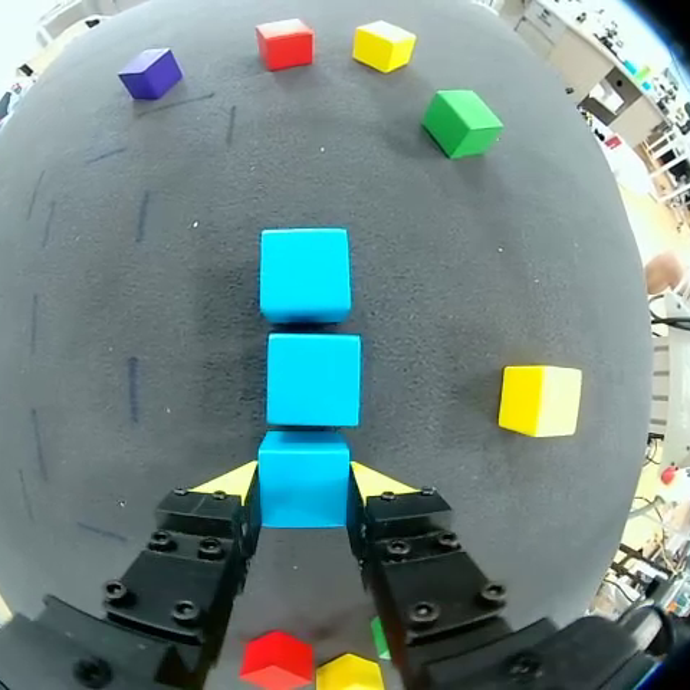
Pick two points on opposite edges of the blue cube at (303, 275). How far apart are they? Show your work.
Actual size ≈ 3.0 cm
Opposite edges: (260, 275), (350, 275)
Apparent size = 350 − 260 = 90 px
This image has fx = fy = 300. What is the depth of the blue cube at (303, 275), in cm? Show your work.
Distance from the camera = focal length × actual size / apparent size = 300 × 3.0 / 90 = 10.0 cm
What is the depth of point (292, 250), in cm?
9.9
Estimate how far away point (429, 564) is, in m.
0.05
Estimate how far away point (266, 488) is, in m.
0.10
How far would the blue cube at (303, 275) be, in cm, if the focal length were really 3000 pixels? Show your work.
Distance from the camera = focal length × actual size / apparent size = 3000 × 3.0 / 90 = 100.0 cm
